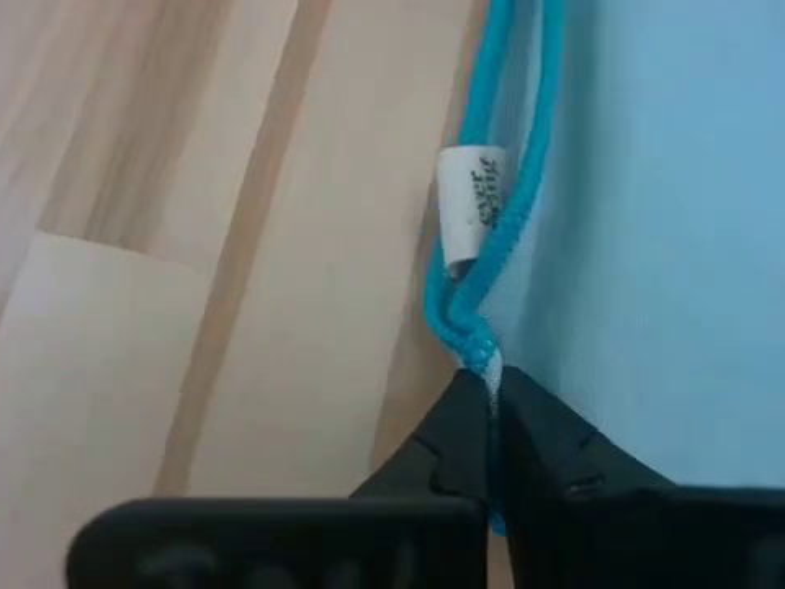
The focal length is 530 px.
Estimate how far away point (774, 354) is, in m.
0.122
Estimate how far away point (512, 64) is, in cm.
13.2
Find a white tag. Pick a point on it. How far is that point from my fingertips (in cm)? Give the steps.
Where the fingertips would meet: at (481, 388), depth ≈ 10.9 cm
White tag: at (468, 162), depth ≈ 11.7 cm
Ahead = object depth − fingertip depth = 11.7 − 10.9 = 0.8 cm
Right of the fingertips ≈ -0.2 cm
Down from the fingertips ≈ -4.8 cm
Distance = √(ahead² + right² + down²) = √(0.8² + (-0.2)² + (-4.8)²) = 4.9 cm
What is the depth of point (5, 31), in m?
0.129
